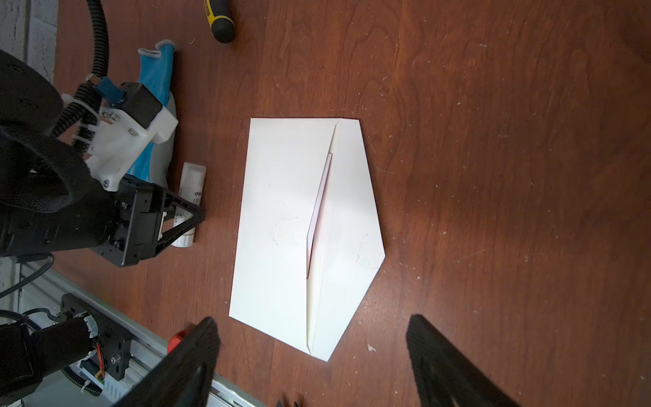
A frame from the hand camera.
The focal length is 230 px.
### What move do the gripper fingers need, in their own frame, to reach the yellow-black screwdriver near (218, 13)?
99 mm to the left, 145 mm up and 250 mm forward

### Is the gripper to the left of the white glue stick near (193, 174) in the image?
no

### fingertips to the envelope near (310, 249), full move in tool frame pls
1 mm to the right, 61 mm down and 125 mm forward

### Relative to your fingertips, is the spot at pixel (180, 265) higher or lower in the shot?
higher

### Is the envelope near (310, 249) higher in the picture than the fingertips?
yes

